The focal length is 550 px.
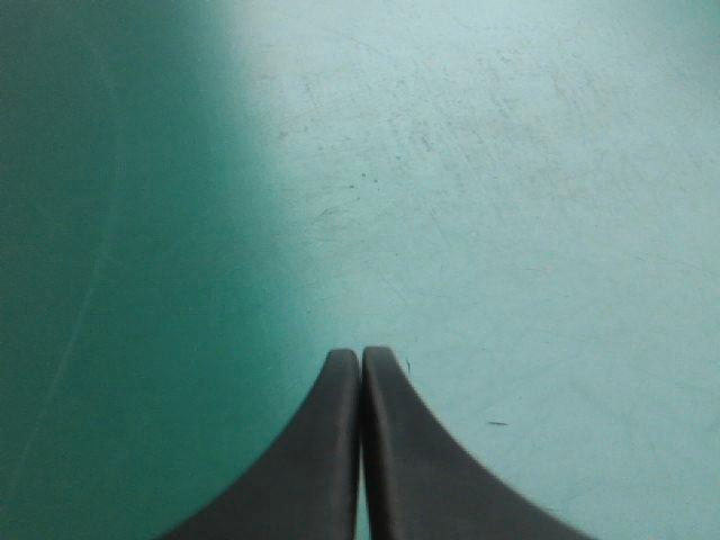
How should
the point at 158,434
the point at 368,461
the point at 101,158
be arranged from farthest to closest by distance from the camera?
the point at 101,158 → the point at 158,434 → the point at 368,461

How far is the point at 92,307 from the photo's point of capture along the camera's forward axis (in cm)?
30.4

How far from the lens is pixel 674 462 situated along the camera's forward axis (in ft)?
0.822

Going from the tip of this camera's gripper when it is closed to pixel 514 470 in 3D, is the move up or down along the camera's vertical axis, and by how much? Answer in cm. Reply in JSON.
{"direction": "down", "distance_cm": 7.0}

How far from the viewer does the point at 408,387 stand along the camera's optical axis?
0.321 feet

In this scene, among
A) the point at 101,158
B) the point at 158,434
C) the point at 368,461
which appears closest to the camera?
the point at 368,461

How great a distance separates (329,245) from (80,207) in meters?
0.159

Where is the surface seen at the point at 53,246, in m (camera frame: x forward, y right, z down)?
(0.330, -0.177, 0.003)

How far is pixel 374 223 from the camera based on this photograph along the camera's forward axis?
34.0 centimetres

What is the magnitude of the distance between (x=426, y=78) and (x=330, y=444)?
1.285ft

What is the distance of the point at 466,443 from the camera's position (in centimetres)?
25.6

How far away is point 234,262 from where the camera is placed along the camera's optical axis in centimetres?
32.2

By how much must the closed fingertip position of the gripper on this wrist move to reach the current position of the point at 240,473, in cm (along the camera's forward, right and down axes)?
(13.0, -5.3, 7.1)

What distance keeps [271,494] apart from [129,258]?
0.936 ft

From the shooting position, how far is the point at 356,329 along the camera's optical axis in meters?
0.294

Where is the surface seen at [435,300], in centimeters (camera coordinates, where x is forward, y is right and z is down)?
(30.5, 4.4, 3.2)

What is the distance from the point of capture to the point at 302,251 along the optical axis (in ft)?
1.072

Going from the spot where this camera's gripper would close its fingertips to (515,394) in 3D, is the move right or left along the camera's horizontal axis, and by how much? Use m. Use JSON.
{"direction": "right", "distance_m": 0.076}

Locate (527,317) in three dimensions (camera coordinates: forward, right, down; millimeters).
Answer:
(298, 91, 40)

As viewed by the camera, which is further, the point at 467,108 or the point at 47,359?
the point at 467,108

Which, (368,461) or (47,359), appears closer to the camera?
(368,461)

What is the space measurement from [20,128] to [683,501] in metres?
0.451

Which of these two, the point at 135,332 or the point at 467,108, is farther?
the point at 467,108

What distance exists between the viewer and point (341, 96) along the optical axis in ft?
1.378

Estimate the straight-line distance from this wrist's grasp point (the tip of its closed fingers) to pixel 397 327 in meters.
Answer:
0.176

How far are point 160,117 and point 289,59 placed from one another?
11.5cm

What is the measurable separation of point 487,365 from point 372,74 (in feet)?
0.835
